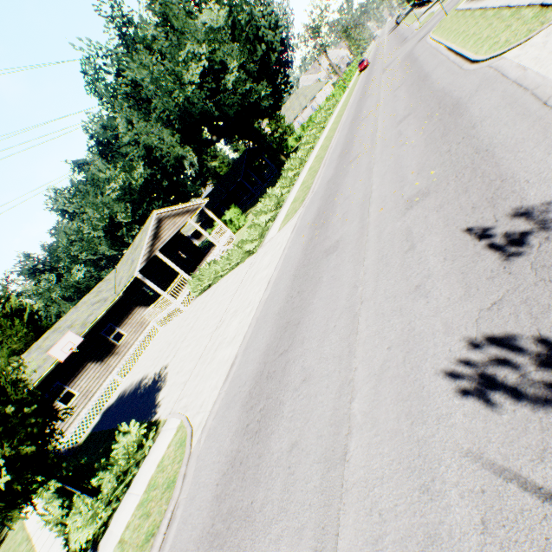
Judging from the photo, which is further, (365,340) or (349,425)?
(365,340)

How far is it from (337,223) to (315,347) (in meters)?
5.58

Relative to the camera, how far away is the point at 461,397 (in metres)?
3.38

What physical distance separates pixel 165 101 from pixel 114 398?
21517 millimetres

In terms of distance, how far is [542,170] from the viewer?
15.7 feet

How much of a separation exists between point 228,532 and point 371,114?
22.4 meters

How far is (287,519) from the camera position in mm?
3996

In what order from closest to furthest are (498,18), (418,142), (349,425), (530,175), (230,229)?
(349,425)
(530,175)
(418,142)
(498,18)
(230,229)

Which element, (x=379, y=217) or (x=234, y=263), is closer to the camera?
(x=379, y=217)

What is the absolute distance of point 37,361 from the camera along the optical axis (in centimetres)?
1907

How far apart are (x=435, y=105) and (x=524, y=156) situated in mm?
7246

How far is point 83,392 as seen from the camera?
19060 mm

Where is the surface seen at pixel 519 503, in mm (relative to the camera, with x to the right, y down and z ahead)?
(2169, 2021, 2475)

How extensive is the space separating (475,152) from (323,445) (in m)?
7.33

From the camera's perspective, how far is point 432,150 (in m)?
8.42

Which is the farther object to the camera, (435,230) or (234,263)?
(234,263)

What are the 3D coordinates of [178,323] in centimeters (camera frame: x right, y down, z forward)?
(-725, 353, 2056)

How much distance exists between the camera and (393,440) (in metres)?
3.63

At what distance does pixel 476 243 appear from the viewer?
479 cm

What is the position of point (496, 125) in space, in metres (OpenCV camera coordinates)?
(5.38, -3.67, 6.75)

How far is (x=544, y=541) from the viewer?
2242 millimetres

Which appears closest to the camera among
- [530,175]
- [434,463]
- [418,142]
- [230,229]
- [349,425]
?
[434,463]

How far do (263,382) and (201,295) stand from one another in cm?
1523
